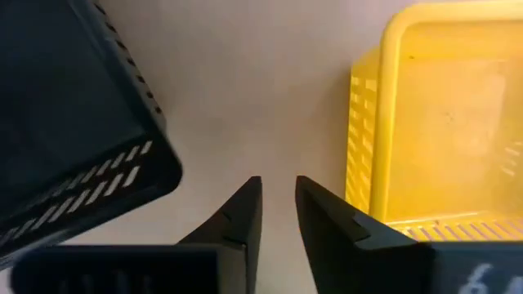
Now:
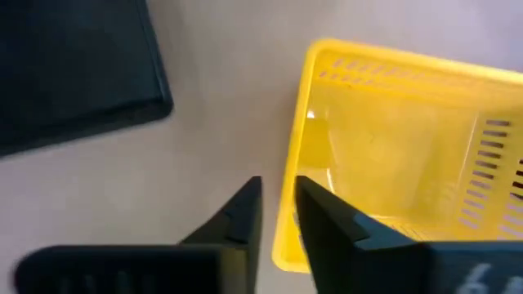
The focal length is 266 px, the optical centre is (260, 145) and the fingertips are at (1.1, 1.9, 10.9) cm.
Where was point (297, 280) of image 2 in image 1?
out of view
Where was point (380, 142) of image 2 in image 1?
[462, 120]
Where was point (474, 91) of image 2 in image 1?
out of view
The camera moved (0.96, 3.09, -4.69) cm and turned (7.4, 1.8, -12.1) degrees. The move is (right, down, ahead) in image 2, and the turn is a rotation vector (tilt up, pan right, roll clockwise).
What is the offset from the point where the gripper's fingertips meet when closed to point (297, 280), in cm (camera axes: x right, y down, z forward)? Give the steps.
Match in image 1: out of view, so can't triangulate
Depth by eye ~ 19.7 cm
Right of the camera = (x - centre x) * depth / focal length = (297 - 260) * 19.7 / 266 = 2.7 cm
Down from the camera = (y - centre y) * depth / focal length = (280 - 145) * 19.7 / 266 = 10.0 cm
Offset = (right, down, depth) - fingertips = (2.7, 10.0, 19.7) - (1.1, 1.9, 10.9) = (1.6, 8.1, 8.8) cm
Between the fingers? no
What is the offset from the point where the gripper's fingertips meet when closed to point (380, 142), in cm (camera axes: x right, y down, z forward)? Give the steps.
Match in image 1: (462, 120)
Lens distortion: small
With the camera's turn undone = (462, 120) rotated by (-7.4, -1.8, 12.1) degrees = (448, 196)
Parallax in x = 448 - 380 = 68 px
Pixels from centre = 448 - 260 = 188 px
Depth = (focal length * move right - pixels from centre * move ahead) / parallax = (266 * 0.96 - 188 * (-4.69)) / 68 = (255.36 - (-881.72)) / 68 = 1137.08 / 68 = 16.7 cm
Right of the camera = (x - centre x) * depth / focal length = (380 - 260) * 16.7 / 266 = 7.5 cm
Down from the camera = (y - centre y) * depth / focal length = (142 - 145) * 16.7 / 266 = -0.2 cm
Offset = (right, down, depth) - fingertips = (7.5, -0.2, 16.7) - (1.1, 1.9, 10.9) = (6.4, -2.1, 5.8) cm
Between the fingers? no
